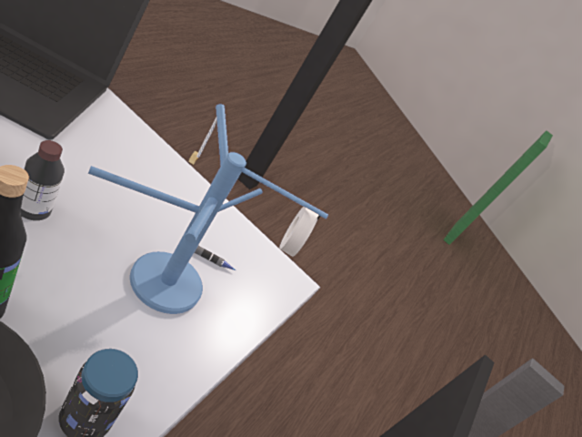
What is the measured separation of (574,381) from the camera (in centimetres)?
273.3

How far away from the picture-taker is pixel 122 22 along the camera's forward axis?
108.9 cm

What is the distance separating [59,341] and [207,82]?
98.62 inches

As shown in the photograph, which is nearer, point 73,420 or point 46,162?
point 73,420

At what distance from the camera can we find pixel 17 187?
540 mm

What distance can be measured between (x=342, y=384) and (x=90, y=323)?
1375 millimetres

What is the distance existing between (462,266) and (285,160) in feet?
3.765

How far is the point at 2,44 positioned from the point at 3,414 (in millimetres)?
753

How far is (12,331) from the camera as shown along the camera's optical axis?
62.7cm

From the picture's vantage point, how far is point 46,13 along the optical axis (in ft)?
3.531

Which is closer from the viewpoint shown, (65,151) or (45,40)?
(65,151)

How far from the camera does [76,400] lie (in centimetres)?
57.7

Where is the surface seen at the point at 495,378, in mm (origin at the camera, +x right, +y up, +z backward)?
(923, -722, -2422)

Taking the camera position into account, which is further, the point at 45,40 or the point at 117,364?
the point at 45,40

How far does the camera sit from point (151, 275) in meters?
0.827

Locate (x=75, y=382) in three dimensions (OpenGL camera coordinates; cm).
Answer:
(-23.2, -17.7, -57.8)

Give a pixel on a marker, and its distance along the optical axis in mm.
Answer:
(213, 258), 922 mm

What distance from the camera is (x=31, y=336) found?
682 millimetres
